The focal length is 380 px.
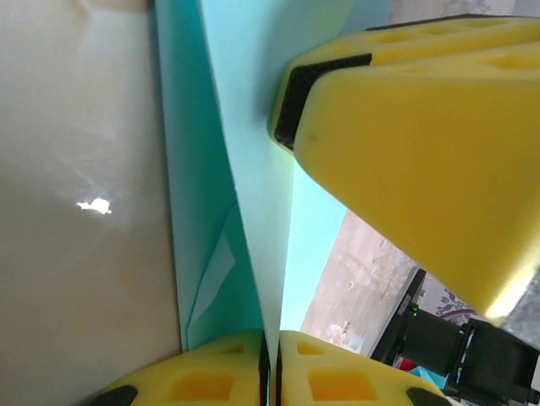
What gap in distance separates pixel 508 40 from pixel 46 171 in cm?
8.6

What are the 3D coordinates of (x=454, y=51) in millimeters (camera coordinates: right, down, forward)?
(35, -29, 72)

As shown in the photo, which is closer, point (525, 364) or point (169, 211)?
point (169, 211)

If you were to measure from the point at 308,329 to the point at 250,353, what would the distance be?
84 millimetres

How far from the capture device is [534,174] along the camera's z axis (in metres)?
0.046

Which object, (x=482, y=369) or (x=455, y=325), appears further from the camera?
(x=455, y=325)

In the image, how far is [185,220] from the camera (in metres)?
0.066

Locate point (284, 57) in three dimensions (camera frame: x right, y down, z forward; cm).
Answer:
(0.3, -2.6, 7.0)

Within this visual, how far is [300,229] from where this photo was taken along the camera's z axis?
109 millimetres

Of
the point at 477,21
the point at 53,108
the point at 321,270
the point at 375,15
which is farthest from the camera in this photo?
the point at 321,270

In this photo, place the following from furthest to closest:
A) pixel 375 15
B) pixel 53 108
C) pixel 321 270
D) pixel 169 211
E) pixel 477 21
pixel 321 270 > pixel 375 15 > pixel 477 21 > pixel 169 211 > pixel 53 108

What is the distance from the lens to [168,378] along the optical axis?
0.067 m

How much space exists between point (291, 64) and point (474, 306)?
5.0 centimetres

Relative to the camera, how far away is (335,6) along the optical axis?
0.271ft

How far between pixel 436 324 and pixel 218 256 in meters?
0.431

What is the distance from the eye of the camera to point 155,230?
6.2 centimetres

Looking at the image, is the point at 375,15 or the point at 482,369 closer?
the point at 375,15

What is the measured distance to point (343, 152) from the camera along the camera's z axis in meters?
0.058

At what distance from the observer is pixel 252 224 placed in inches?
2.94

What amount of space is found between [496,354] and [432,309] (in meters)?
0.397

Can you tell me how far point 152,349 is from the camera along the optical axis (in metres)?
0.071

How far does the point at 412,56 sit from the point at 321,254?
7.4 centimetres

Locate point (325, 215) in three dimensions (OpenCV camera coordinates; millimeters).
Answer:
(18, 4, 121)
